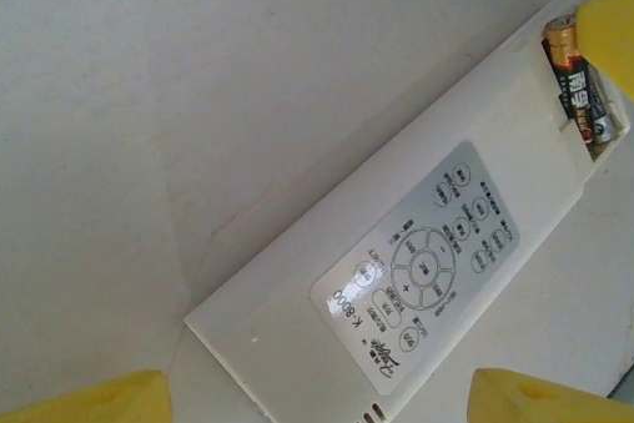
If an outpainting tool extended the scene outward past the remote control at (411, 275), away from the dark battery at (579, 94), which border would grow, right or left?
left
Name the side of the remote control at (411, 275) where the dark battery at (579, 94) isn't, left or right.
left
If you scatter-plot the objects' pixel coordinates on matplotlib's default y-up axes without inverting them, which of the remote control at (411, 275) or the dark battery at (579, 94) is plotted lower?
the dark battery
